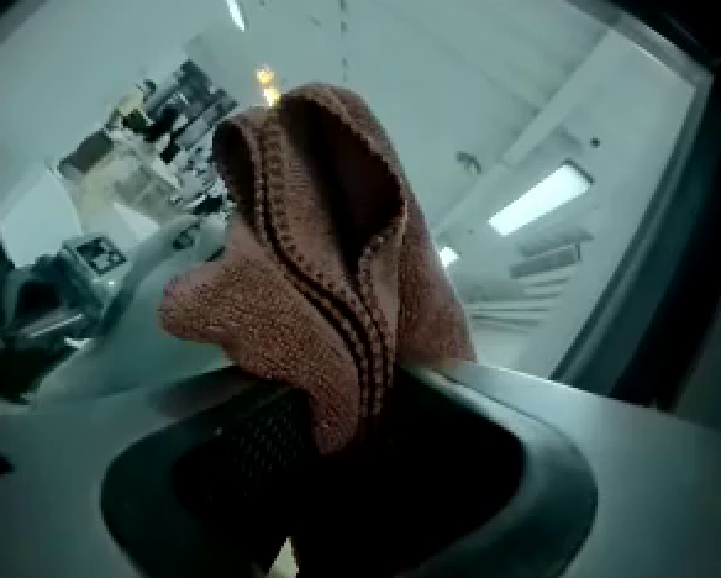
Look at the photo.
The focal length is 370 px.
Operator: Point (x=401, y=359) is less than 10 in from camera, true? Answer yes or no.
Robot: Yes.
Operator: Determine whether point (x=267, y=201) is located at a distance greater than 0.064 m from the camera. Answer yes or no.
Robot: Yes.
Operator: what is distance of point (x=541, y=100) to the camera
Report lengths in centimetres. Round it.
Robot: 164 cm.
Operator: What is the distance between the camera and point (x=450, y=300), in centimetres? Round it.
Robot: 11 cm.
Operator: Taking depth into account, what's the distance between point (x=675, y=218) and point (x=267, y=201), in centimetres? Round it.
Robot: 29 cm.
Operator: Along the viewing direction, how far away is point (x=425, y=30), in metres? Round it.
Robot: 1.78 m.
